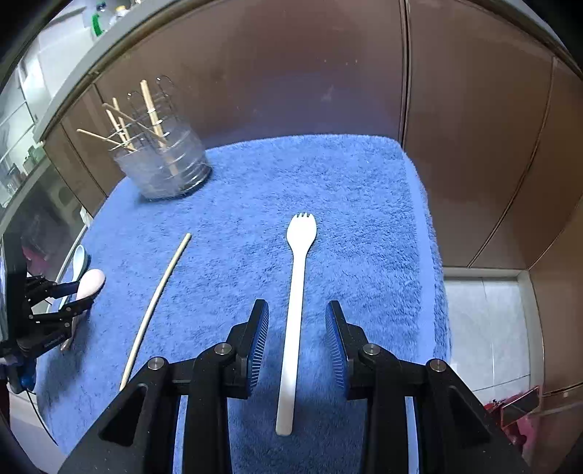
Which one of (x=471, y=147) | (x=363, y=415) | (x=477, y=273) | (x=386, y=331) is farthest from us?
(x=477, y=273)

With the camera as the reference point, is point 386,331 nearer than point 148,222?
Yes

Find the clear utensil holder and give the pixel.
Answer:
[164,168]

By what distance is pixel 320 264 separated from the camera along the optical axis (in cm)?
19.2

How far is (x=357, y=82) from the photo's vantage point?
0.789 ft

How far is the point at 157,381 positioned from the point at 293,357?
0.107 metres

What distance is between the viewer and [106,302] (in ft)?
0.675

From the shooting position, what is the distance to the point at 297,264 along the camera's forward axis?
0.192 meters

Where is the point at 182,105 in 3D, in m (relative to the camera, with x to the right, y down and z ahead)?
(-0.198, -0.248, 0.294)

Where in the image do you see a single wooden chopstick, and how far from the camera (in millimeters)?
(152, 305), 190 millimeters

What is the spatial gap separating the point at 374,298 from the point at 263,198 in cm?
16.3

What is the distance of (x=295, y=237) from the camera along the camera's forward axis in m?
0.208

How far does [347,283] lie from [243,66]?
1.046 feet

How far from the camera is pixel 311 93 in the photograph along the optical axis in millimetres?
267

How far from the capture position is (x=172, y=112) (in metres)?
0.214

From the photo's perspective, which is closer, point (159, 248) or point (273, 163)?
point (159, 248)

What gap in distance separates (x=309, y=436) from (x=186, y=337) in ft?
0.424

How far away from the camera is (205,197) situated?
10.99 inches

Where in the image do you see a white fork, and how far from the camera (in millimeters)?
(299, 292), 177 millimeters

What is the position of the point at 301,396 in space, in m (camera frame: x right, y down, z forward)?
(0.003, 0.103, 0.133)
